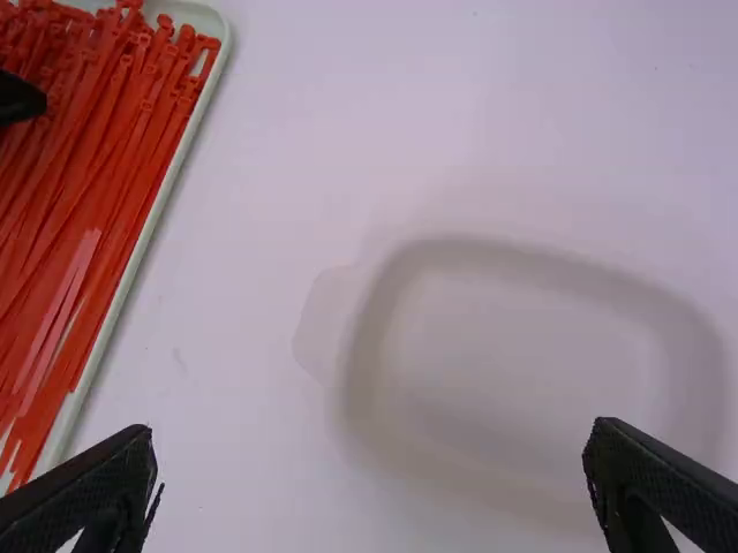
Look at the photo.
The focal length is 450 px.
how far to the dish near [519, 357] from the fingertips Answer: 0.187 m.
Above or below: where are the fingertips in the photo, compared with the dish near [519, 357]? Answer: Below.
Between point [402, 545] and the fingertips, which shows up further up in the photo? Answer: The fingertips.
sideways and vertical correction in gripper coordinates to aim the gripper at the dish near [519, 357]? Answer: Right: 0.085 m, down: 0.081 m.
